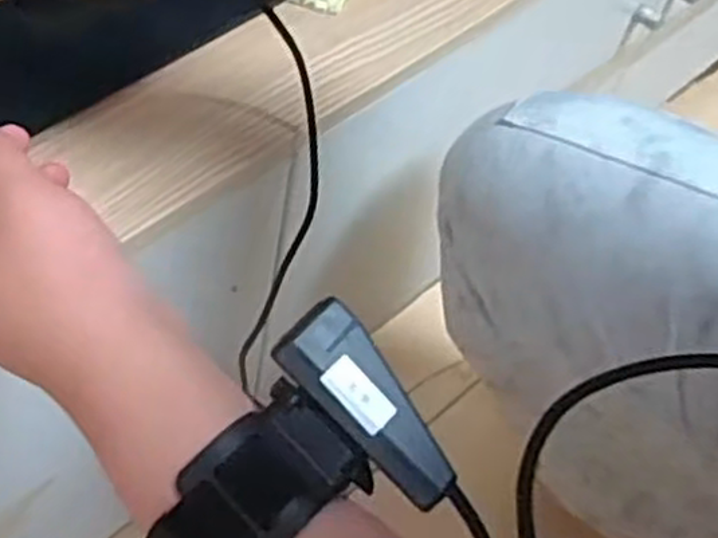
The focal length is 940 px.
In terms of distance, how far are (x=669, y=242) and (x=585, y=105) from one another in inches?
3.99

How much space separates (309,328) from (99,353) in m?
0.07

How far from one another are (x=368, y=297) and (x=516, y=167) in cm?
48.1

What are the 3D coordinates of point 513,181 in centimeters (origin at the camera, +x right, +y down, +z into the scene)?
(9.1, -5.4, 59.3)

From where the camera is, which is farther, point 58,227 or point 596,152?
point 596,152

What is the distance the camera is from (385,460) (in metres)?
0.31

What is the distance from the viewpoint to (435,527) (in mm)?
934

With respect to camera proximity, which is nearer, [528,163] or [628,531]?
[528,163]

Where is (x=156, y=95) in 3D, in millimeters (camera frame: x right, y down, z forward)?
(-123, -105, 557)

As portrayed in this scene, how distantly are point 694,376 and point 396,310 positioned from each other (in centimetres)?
51.2

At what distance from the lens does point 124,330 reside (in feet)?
0.98

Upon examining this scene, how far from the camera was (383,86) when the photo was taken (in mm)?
617

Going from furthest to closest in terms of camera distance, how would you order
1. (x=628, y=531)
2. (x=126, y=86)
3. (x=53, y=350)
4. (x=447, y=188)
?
(x=628, y=531) → (x=447, y=188) → (x=126, y=86) → (x=53, y=350)

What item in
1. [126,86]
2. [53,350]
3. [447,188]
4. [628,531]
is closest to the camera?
[53,350]

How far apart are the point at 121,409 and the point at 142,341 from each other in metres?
0.02

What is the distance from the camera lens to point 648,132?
23.24 inches

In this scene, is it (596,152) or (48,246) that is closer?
(48,246)

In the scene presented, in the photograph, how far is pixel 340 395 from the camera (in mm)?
306

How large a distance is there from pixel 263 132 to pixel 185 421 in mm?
295

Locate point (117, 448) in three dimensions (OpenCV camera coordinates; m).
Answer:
(-0.073, 0.055, 0.285)

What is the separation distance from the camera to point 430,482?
0.31 metres

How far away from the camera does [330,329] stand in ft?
1.03

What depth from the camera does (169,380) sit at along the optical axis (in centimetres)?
29.7
